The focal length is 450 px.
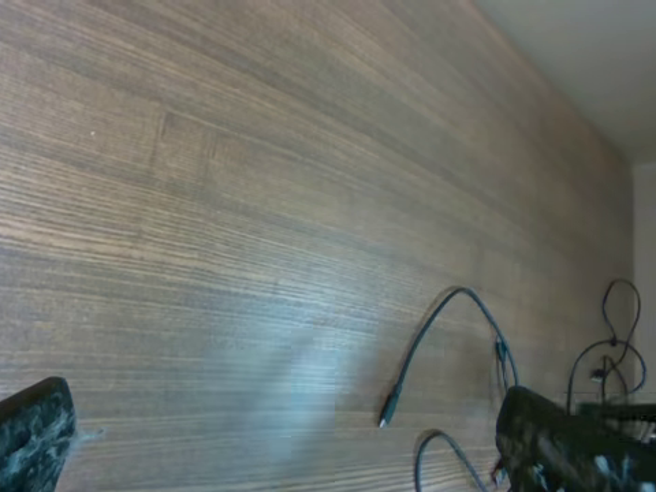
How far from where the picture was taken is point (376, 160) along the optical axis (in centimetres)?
40.0

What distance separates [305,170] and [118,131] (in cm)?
14.1

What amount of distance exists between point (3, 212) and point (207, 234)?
0.112 metres

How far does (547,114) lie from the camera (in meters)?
0.660

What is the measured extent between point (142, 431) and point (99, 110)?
18.5 cm

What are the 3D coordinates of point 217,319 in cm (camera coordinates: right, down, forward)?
(-7.2, 4.8, 28.4)

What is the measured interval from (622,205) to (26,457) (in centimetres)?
101.2

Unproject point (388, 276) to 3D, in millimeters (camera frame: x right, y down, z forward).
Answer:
(53, 27, 401)

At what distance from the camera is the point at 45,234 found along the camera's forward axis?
0.218 metres

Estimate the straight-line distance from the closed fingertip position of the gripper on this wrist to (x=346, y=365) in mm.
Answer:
274

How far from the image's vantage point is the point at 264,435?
0.303m

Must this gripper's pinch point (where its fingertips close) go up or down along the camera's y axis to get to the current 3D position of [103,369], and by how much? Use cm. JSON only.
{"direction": "down", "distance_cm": 3.4}

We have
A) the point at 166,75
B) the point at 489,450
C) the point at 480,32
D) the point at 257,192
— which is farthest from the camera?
the point at 480,32

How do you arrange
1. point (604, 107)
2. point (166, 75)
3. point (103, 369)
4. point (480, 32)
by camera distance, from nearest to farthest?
point (103, 369), point (166, 75), point (480, 32), point (604, 107)

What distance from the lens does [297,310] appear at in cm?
32.9

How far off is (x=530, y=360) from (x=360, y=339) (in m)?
0.318

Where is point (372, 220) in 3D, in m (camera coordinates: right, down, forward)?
(0.038, -0.022, 0.391)

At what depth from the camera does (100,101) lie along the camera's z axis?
0.241m

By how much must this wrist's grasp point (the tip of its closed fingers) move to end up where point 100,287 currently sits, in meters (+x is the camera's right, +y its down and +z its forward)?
(-0.117, -0.011, 0.140)

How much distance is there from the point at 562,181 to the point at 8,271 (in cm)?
70.5

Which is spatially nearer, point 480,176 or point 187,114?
point 187,114

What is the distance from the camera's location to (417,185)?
0.440 meters

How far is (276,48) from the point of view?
13.00 inches

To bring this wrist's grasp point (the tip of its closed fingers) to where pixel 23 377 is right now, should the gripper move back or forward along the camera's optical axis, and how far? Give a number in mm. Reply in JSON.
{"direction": "forward", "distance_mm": 113}

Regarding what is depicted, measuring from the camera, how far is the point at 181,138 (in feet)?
0.895

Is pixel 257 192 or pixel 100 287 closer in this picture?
pixel 100 287

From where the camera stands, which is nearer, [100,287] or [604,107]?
[100,287]
